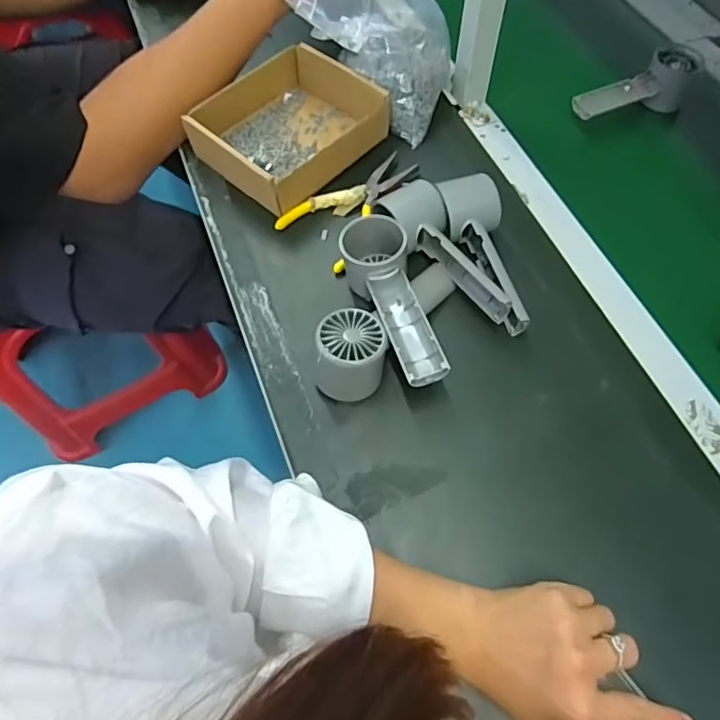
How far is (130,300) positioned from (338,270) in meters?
0.314

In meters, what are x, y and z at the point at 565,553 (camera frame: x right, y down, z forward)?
(0.160, 0.148, 0.420)

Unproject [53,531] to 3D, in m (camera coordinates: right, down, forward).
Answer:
(-0.113, 0.063, 0.221)

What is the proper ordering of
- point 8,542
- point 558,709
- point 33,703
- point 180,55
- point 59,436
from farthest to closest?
point 59,436 → point 180,55 → point 558,709 → point 8,542 → point 33,703

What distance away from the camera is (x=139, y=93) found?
556 millimetres

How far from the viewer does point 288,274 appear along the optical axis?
517 mm

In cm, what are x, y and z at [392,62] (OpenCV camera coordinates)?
(3.5, -30.9, 54.5)

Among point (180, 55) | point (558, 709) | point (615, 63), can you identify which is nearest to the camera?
point (558, 709)

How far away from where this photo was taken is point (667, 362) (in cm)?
45.2

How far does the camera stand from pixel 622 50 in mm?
731

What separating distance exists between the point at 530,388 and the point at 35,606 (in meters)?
0.375

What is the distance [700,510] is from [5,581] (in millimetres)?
437

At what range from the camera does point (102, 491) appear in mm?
248

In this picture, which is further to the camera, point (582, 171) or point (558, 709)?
point (582, 171)

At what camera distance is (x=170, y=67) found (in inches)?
22.27

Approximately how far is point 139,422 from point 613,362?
1.050 meters

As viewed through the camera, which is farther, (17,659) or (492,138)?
(492,138)

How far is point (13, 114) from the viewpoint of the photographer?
0.534 m

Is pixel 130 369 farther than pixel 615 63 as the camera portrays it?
Yes

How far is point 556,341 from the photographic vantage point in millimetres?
470

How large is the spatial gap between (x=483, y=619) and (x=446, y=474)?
109 millimetres

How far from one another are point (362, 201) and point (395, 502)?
0.292 metres

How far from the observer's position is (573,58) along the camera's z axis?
0.755 m
